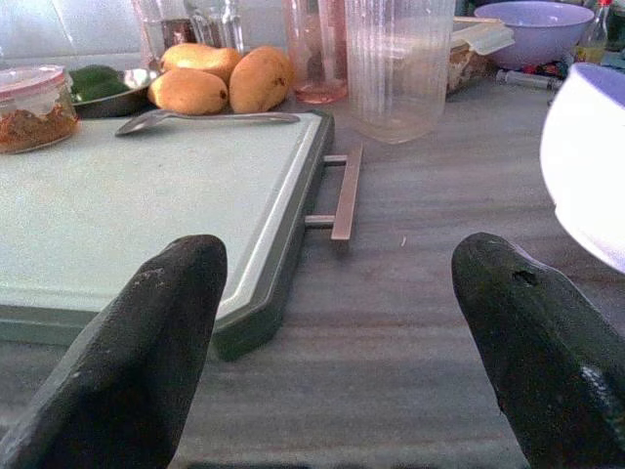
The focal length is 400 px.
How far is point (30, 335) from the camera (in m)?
0.191
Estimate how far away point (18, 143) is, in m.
0.354
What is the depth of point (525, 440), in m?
0.070
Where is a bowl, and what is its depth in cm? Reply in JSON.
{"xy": [598, 199], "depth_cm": 14.4}
